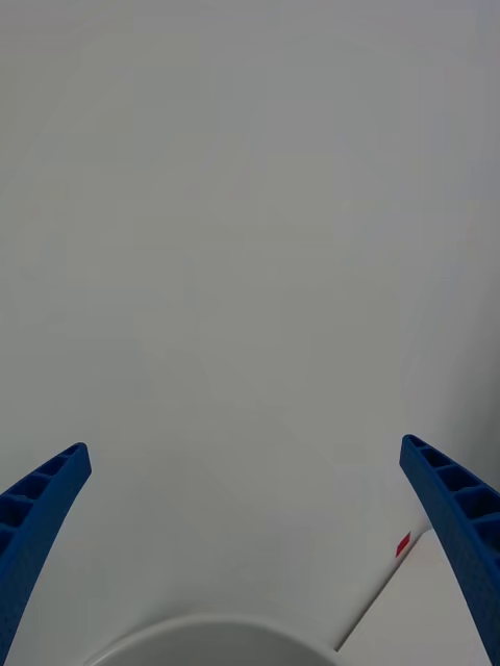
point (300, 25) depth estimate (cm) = 23.5
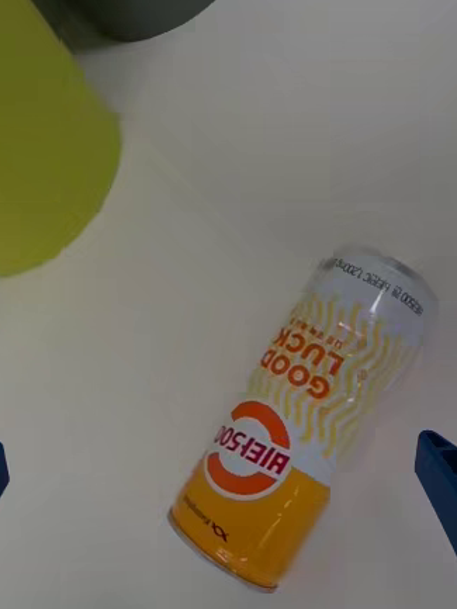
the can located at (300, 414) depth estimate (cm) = 20.8
